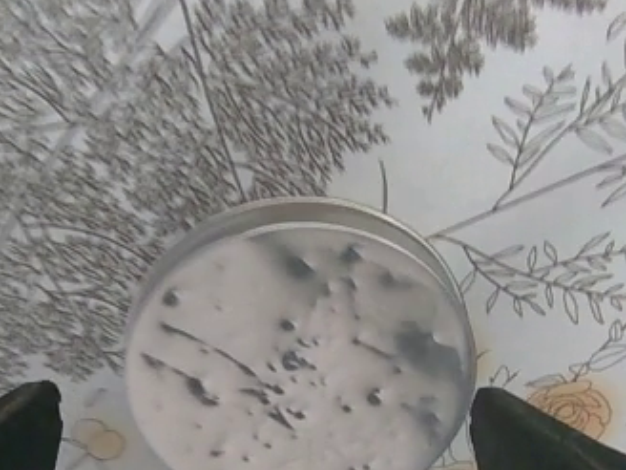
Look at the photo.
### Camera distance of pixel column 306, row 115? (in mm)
around 163 mm

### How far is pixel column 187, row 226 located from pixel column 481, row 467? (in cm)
around 8.2 cm

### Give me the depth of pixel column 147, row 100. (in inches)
around 6.3 in

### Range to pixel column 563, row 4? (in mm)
around 158 mm

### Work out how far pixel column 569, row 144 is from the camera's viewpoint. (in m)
around 0.170 m

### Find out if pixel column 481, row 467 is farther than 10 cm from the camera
yes

